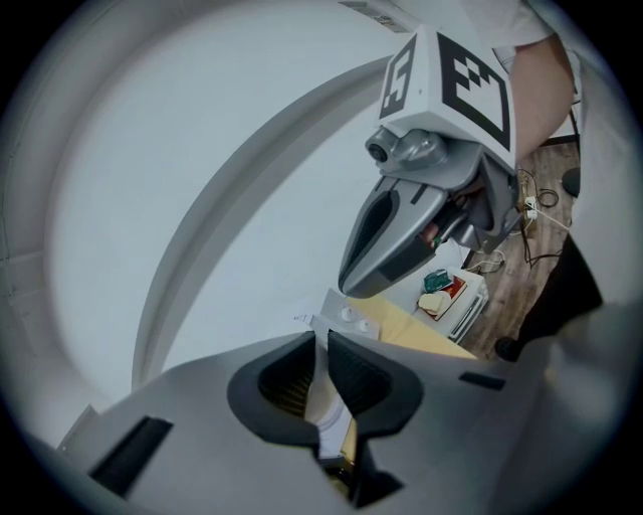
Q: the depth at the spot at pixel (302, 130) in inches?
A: ~23.0 in
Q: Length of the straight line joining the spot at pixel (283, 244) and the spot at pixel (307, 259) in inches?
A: ~5.0 in
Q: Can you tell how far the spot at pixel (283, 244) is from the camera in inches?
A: ~26.2 in
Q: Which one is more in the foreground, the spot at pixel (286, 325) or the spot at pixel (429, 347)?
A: The spot at pixel (429, 347)
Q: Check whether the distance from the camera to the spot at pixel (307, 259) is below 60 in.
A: Yes
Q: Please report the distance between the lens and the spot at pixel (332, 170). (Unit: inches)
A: ~25.5 in
